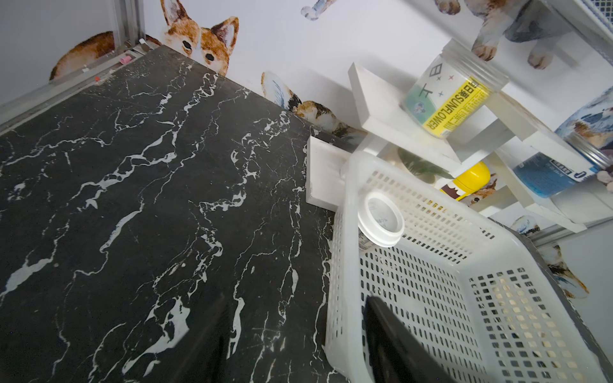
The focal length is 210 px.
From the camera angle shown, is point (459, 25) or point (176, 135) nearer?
point (176, 135)

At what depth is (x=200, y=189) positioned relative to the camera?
284 millimetres

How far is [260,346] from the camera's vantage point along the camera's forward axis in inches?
8.40

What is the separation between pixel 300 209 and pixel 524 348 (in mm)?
362

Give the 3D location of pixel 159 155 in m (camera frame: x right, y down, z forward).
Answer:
(-0.188, -0.039, 0.286)

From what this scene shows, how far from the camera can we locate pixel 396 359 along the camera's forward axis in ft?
0.236

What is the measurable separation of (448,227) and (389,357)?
33.7cm

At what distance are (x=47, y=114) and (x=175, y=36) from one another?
281mm

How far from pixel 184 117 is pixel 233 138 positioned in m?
0.081

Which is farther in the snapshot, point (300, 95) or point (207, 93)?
point (300, 95)

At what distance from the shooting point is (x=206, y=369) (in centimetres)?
6.7

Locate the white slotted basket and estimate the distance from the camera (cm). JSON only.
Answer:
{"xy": [342, 281], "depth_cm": 18.3}

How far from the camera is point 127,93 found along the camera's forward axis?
32.2 cm

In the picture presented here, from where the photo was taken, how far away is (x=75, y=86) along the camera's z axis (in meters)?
0.298

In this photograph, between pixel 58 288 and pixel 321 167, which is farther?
pixel 321 167

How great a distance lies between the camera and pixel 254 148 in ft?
1.211

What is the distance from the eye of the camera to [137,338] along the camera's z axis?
0.590ft

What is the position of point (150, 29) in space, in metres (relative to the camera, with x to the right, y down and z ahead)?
(-0.303, -0.299, 0.434)
